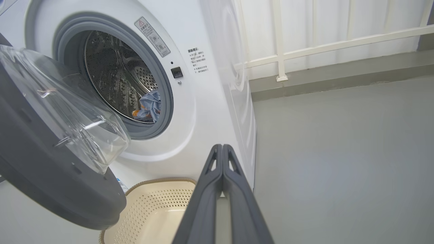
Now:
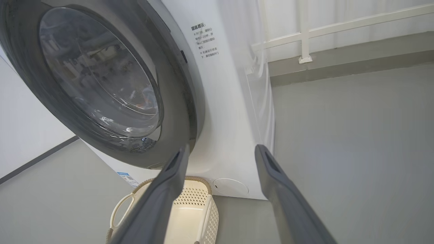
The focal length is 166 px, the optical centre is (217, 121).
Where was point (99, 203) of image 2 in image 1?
hidden
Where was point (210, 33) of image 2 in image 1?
[202, 55]
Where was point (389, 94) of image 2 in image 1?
[351, 107]
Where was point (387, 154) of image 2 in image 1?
[349, 156]
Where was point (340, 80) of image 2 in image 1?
[312, 96]
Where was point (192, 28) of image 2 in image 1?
[188, 51]
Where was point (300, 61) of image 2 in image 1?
[277, 79]
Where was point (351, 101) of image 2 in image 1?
[321, 113]
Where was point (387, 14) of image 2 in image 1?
[348, 41]
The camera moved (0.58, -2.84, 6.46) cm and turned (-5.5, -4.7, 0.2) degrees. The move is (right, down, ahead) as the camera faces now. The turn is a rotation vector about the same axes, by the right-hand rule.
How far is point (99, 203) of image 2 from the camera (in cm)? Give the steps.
Match in image 1: hidden, so can't triangulate
Estimated depth: about 68.4 cm
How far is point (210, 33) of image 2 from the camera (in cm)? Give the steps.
Match in image 1: (202, 55)
Lens distortion: small
Corrected for the turn = (202, 55) rotated by (5.5, 4.7, -0.2) degrees = (215, 36)
Disparity in x = 215 - 210 = 5 px, too small to triangulate
Estimated depth: about 22.1 cm
